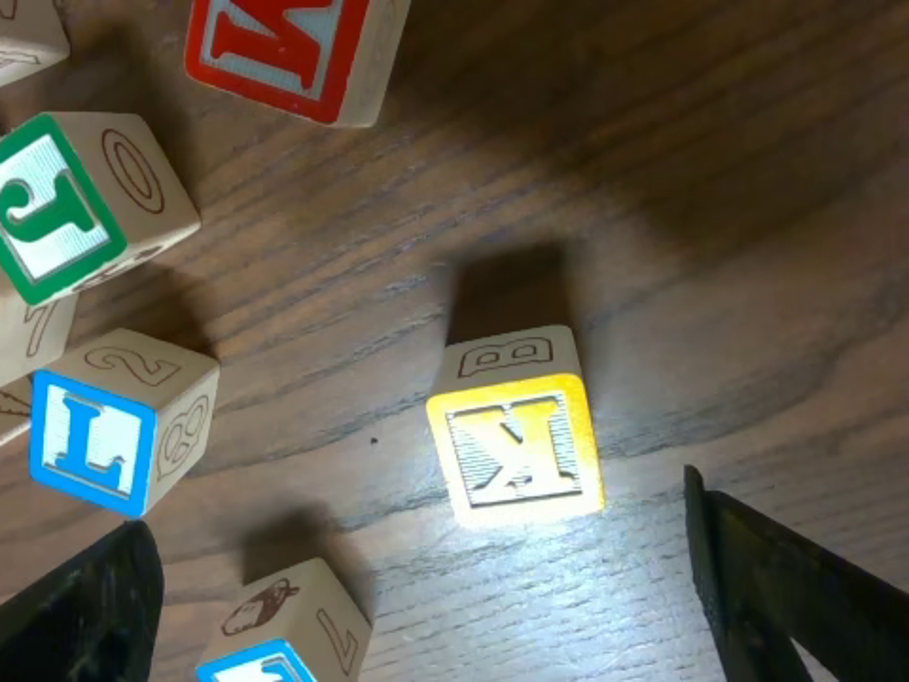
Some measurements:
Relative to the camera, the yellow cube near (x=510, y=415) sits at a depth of 4.6in.
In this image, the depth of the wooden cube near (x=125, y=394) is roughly 5.2in.
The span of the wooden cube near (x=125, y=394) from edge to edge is 1.7in.
